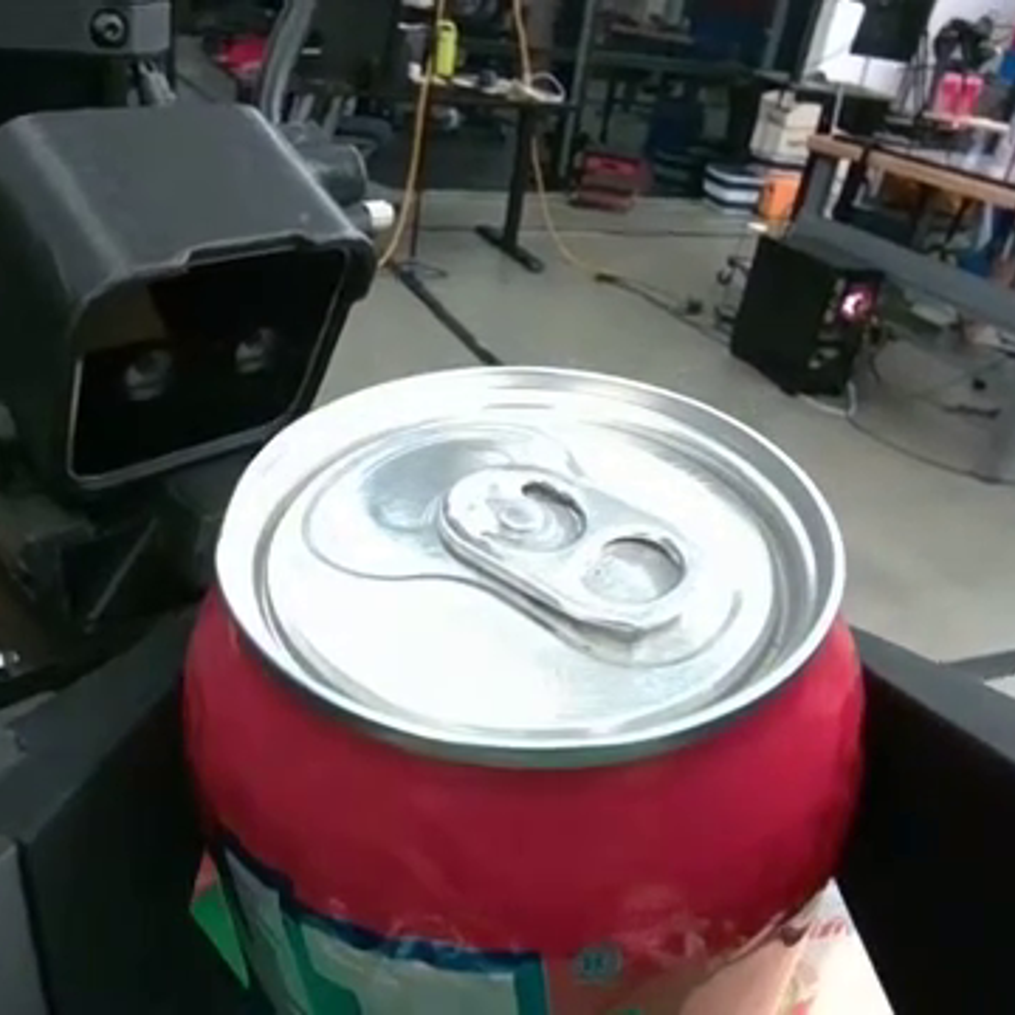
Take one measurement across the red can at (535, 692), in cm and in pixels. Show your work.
Real span ≈ 6.0 cm
Opposite edges: (187, 692), (861, 692)
Apparent span = 861 − 187 = 674 px
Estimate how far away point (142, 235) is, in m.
0.114
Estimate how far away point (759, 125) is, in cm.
508.9
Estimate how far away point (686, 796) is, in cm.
6.8
